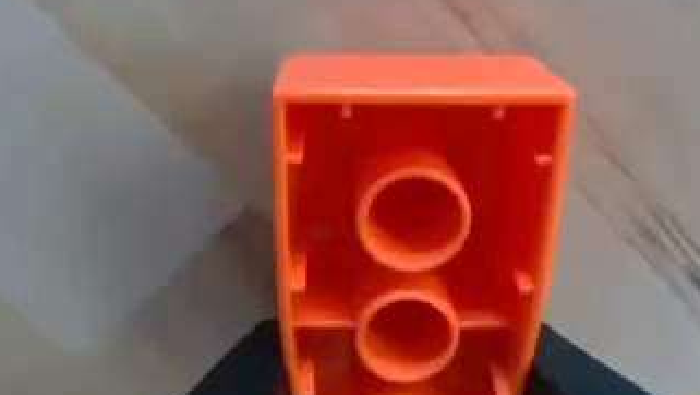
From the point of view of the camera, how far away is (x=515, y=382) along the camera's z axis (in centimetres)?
8.4

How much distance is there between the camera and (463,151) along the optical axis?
86 mm

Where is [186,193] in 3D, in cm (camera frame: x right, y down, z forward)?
(-2.4, -0.1, 10.4)

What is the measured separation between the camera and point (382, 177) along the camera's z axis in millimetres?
79

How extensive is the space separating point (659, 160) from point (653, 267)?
0.017m

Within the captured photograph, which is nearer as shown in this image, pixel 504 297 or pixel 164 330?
pixel 504 297

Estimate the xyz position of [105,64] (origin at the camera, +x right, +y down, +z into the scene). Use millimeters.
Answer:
(-34, -18, 96)

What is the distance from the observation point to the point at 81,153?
0.102 metres

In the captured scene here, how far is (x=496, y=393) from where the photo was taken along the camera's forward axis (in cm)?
8.6

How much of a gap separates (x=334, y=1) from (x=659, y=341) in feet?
0.235

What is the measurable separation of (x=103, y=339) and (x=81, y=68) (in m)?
0.045

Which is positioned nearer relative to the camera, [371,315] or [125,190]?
[371,315]

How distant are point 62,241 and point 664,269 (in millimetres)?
91

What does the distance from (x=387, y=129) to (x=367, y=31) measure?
0.054 feet

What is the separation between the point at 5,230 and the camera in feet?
0.351

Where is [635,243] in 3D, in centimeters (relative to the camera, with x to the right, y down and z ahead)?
(4.1, 0.7, 10.5)

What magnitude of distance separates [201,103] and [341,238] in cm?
2.8

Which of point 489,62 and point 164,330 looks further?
point 164,330

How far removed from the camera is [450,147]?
8.6 centimetres

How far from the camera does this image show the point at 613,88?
3.78 inches

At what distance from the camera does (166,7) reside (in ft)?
0.306
